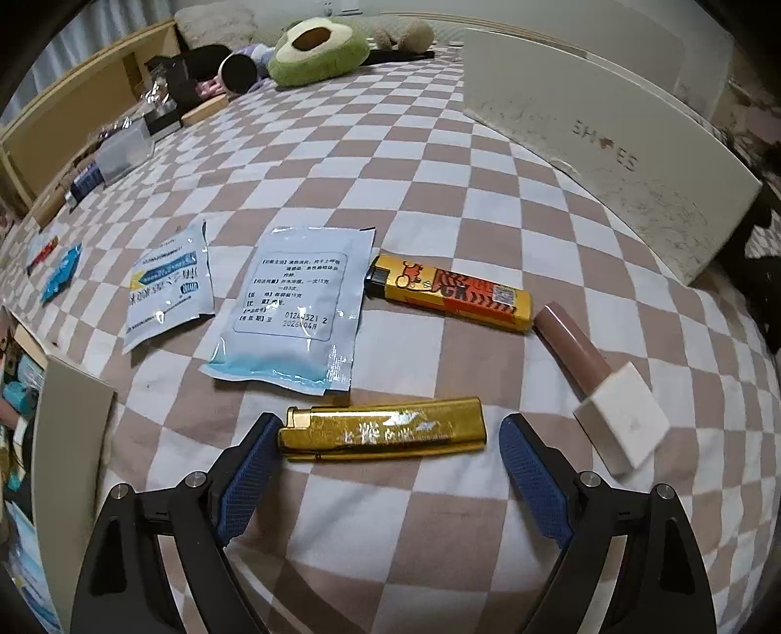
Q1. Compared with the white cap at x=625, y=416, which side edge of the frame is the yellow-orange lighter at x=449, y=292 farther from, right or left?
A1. Right

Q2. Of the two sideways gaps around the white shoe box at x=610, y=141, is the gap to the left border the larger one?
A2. Yes

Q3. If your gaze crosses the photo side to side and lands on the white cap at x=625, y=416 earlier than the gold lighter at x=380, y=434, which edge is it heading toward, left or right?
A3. Left

